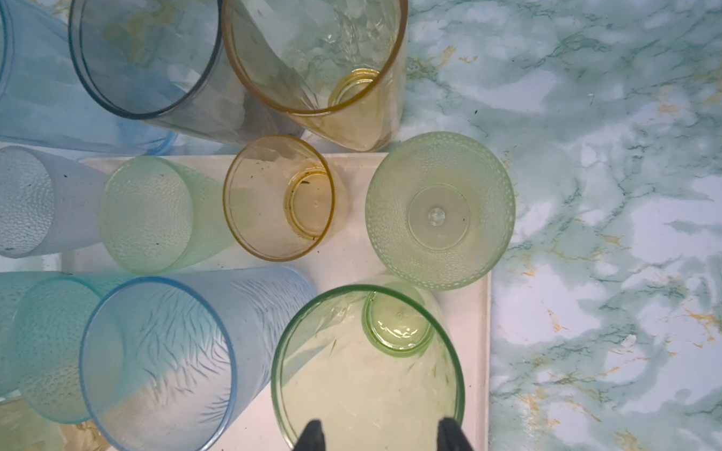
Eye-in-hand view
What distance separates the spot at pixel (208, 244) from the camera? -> Around 25.4 cm.
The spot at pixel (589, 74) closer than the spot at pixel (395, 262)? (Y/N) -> N.
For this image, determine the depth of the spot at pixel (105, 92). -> Around 18.8 cm.
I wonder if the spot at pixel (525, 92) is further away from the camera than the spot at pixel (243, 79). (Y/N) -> Y.
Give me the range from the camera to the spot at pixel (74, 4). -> Around 18.6 cm.
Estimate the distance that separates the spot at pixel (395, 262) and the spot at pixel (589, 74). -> Around 20.6 cm.
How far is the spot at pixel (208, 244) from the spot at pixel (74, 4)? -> Around 13.7 cm.
